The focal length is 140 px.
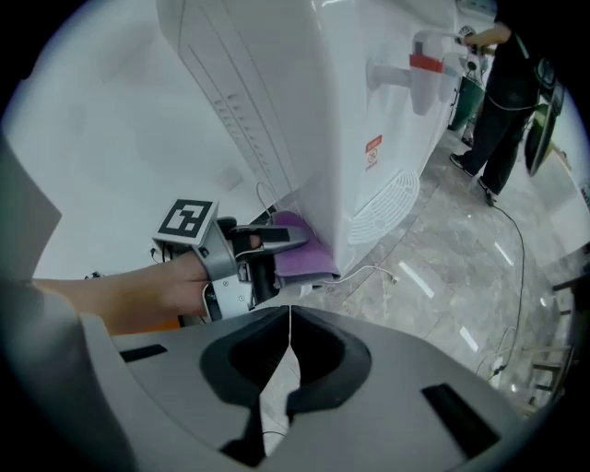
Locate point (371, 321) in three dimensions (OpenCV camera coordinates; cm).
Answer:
(31.7, 34.3, 48.0)

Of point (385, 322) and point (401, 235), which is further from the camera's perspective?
point (401, 235)

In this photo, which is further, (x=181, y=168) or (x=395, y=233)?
(x=395, y=233)

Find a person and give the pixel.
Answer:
[502, 92]

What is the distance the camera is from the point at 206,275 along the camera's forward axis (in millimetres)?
123

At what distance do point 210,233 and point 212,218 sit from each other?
0.02 metres

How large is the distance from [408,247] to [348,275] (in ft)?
1.06

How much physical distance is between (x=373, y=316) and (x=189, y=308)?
62.5 cm

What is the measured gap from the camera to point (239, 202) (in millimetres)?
615

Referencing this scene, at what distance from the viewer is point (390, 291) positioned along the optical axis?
0.50 metres

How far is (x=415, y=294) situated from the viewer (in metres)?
0.46

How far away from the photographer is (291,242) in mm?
170

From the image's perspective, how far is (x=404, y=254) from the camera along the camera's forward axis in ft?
1.76

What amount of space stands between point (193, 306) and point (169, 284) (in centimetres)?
3.3

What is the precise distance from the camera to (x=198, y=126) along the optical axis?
32.0 centimetres

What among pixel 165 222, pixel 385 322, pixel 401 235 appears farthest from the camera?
pixel 401 235

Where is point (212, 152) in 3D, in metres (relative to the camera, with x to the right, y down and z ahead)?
(-0.284, -0.298, 0.404)

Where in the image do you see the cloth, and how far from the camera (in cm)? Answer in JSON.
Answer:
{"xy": [300, 260], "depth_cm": 17.5}

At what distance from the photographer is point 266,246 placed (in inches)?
6.13
